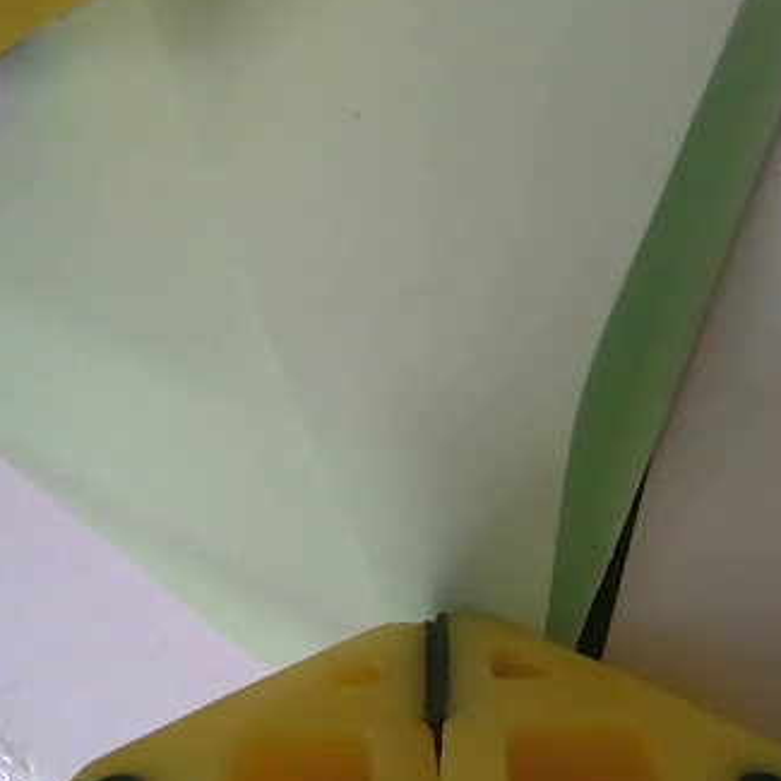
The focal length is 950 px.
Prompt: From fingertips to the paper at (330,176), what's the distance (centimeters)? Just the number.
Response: 5.1

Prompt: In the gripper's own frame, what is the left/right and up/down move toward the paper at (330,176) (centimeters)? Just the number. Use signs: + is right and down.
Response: [-1.1, -4.3]

